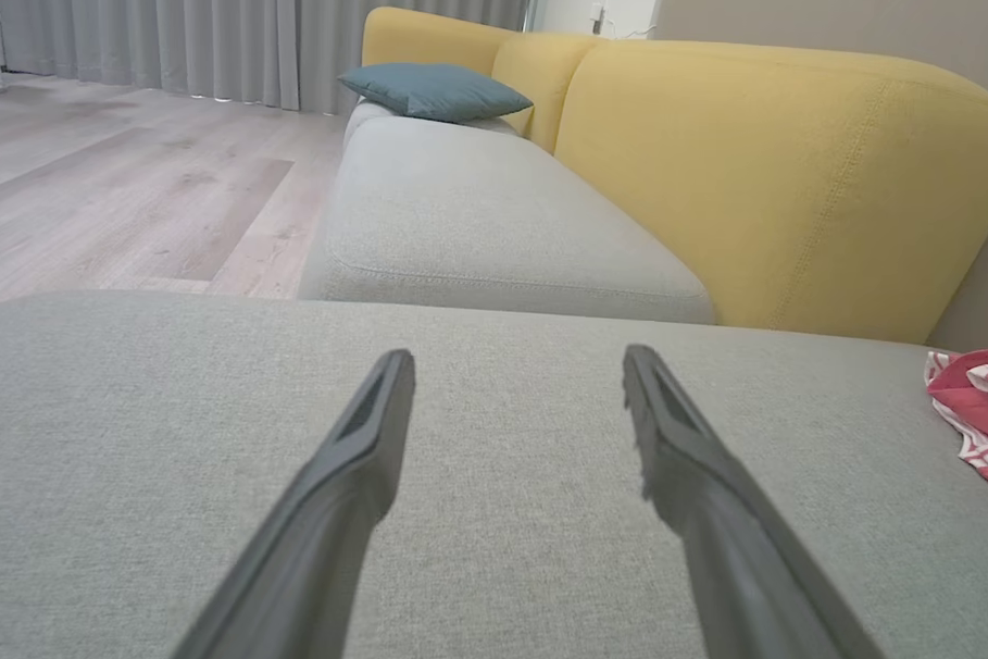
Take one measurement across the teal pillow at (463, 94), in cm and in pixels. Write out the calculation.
Actual size ≈ 65.3 cm
Opposite edges: (339, 78), (532, 103)
Size in the image = sqrt((532 - 339)^2 + (103 - 78)^2) = 195 px
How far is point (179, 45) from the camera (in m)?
3.085
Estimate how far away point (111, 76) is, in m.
3.081
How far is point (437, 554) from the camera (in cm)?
24.0
